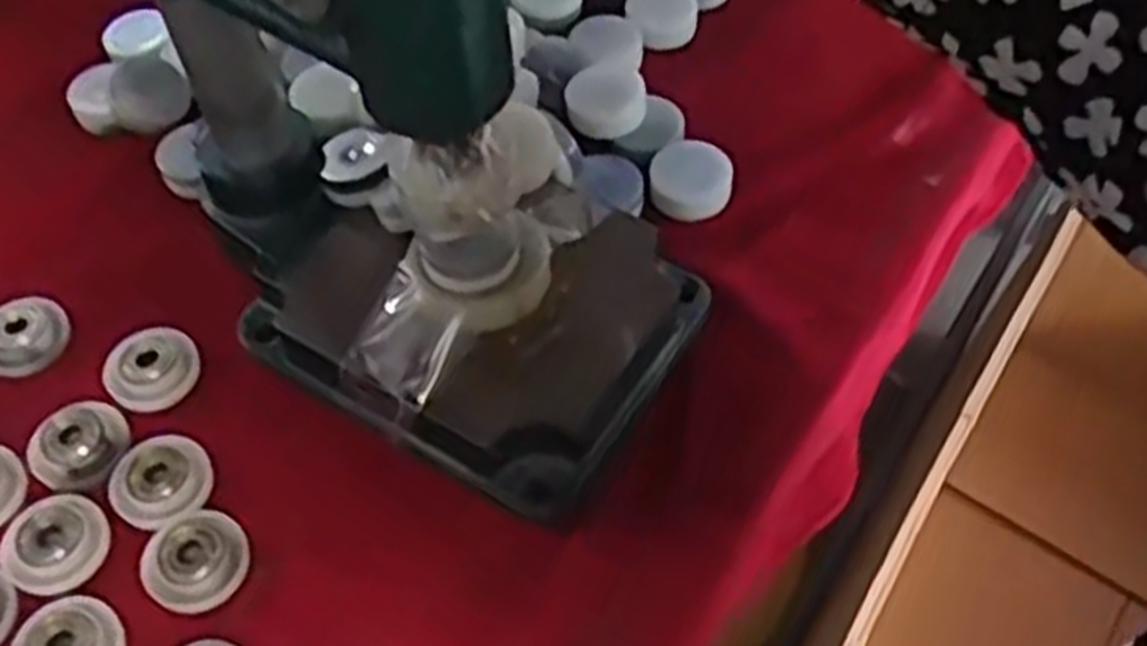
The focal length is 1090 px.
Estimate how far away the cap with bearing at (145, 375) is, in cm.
40.5
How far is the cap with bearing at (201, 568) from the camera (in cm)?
36.1
